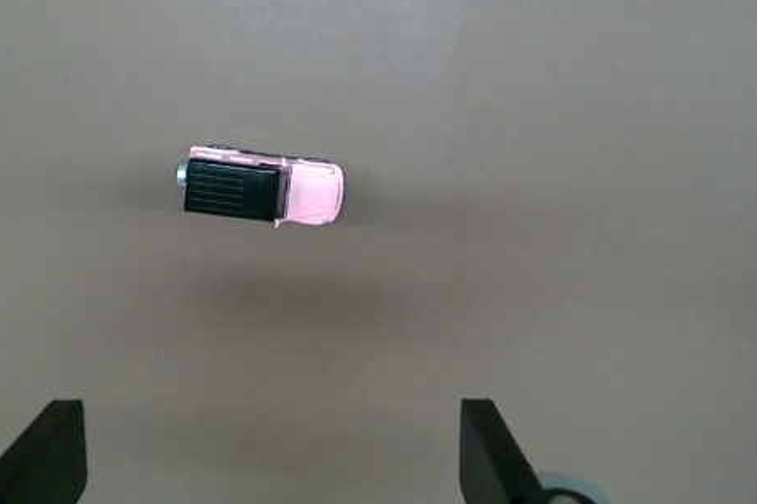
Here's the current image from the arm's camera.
Operator: what in-plane offset gets the end effector aligned with the jeep at x=265, y=191 in the wrist cam view
Robot: 2.7 centimetres left; 1.9 centimetres up
Operator: Advance the TCP 76 centimetres along its approach direction: would it remain short of the jeep at x=265, y=191?
Robot: No
